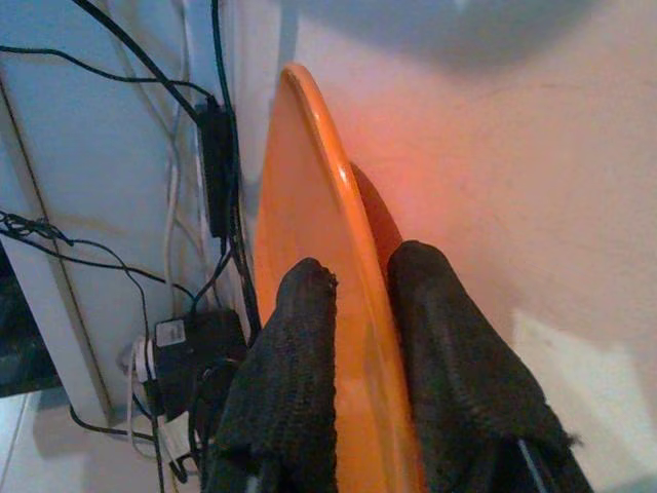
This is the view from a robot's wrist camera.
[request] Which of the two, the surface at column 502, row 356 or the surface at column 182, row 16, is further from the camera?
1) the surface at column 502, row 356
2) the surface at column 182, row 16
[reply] 2)
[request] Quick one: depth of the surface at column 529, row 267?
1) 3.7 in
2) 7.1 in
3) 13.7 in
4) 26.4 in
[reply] 1)
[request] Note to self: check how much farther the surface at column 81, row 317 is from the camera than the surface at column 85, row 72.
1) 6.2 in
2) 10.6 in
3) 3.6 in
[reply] 1)
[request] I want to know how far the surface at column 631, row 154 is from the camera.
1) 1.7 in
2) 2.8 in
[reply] 2)
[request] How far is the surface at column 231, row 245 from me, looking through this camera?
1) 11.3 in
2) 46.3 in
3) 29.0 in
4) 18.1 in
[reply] 4)
